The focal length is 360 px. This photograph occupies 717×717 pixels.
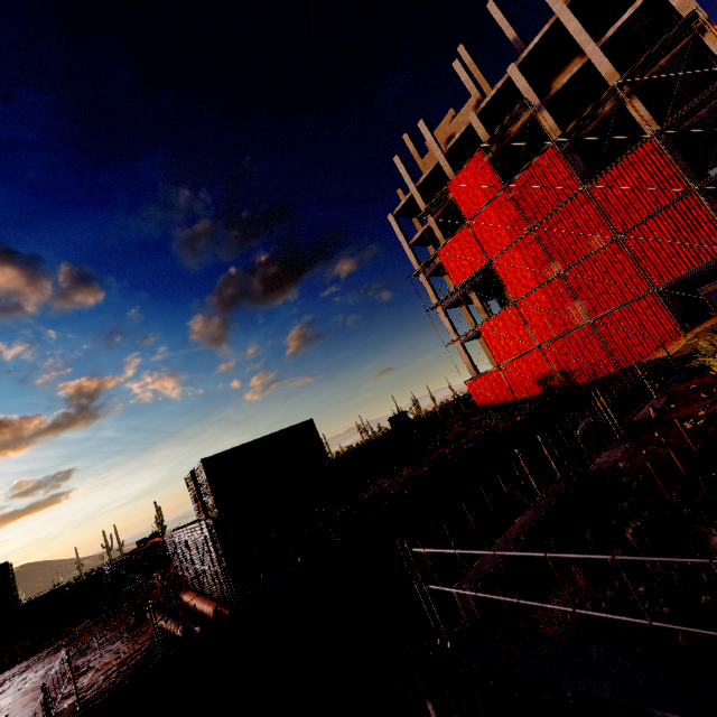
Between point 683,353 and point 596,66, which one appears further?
point 596,66

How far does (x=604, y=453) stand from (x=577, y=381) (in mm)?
19638

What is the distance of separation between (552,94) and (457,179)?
825 cm

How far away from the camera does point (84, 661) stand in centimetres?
1278

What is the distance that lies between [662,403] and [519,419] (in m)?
11.6

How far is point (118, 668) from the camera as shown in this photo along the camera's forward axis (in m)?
10.1

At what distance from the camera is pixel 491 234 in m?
29.3

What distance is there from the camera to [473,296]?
33812mm

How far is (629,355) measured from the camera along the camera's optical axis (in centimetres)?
2389

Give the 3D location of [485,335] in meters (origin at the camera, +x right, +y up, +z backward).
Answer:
(11.18, 2.02, -31.53)

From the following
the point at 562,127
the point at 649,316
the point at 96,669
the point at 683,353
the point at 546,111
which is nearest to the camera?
the point at 96,669

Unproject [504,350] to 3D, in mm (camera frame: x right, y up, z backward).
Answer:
(12426, 714, -30469)

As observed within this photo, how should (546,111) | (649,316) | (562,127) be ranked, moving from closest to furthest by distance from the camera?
(649,316)
(546,111)
(562,127)

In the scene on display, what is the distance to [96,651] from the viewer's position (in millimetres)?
13414

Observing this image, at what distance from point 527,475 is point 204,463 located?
1668 centimetres

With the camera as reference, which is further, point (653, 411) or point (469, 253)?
point (469, 253)

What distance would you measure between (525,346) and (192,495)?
85.5 feet

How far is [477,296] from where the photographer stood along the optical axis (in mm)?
33750

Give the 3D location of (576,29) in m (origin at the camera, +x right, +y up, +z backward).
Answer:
(14.61, 22.04, -24.03)

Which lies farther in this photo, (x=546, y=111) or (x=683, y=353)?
(x=546, y=111)

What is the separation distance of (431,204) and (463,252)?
5.95m

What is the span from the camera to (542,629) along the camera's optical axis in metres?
4.32

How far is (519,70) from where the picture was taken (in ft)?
89.6
